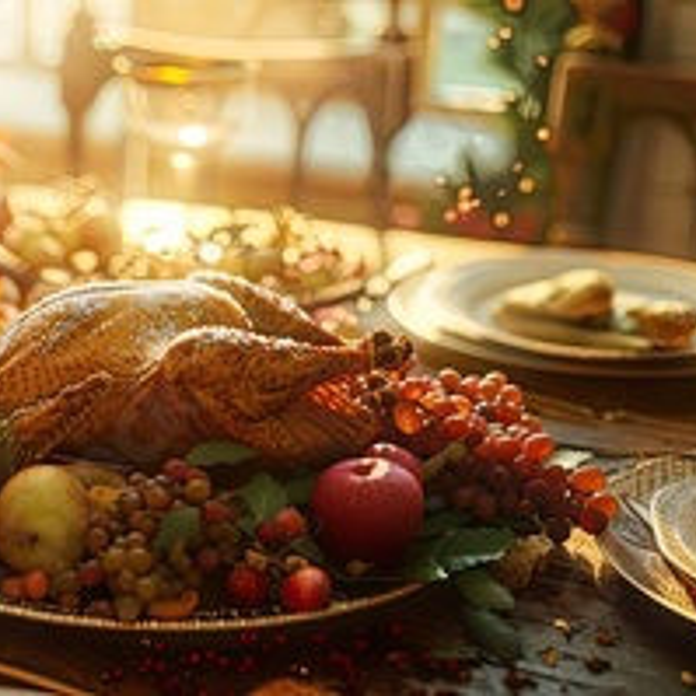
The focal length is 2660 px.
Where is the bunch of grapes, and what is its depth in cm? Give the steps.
Location: (145, 547)
Endpoints: (8, 596), (236, 501)
Size in the image = √((236 − 8)² + (596 − 501)²) = 247 px
Physical size ≈ 16.0 cm
Distance from the camera = focal length × physical size / size in the image = 2660 × 16.0 / 247 = 172.3 cm
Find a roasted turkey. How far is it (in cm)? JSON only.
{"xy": [180, 375], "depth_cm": 179.7}
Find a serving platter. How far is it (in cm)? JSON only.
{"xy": [82, 620], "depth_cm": 168.4}
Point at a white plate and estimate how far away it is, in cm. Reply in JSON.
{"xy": [491, 344], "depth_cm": 219.9}
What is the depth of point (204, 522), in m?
1.736
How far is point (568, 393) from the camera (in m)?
2.143
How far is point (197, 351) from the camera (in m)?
1.788
